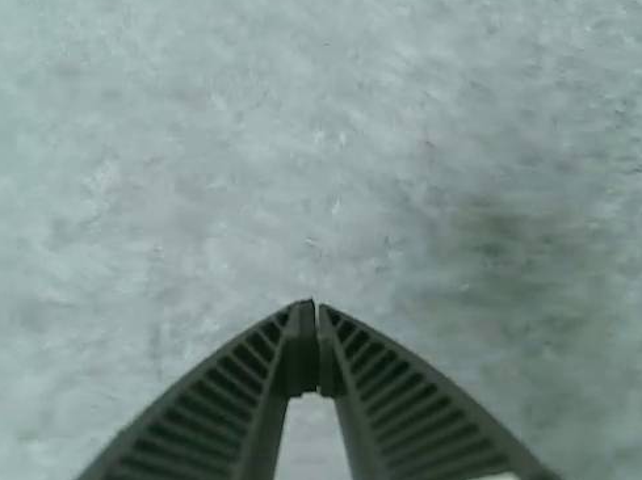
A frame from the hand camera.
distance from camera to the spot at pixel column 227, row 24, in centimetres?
The spot at pixel column 227, row 24 appears at a camera distance of 36 centimetres.
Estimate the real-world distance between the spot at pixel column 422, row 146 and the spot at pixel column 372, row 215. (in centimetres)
The spot at pixel column 372, row 215 lies at a distance from the spot at pixel column 422, row 146 of about 5 centimetres.
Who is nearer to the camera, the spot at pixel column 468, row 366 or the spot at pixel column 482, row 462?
Comparing the spot at pixel column 468, row 366 with the spot at pixel column 482, row 462, the nearer to the camera is the spot at pixel column 482, row 462.
